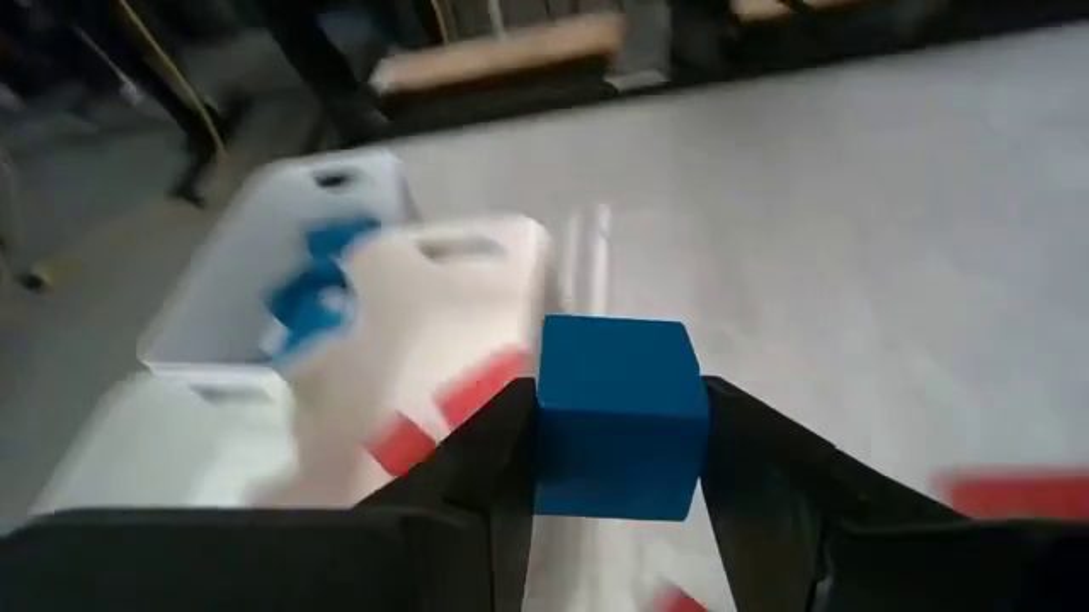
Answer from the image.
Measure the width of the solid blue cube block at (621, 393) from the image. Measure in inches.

1.1 in.

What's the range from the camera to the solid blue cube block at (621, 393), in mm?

94 mm.

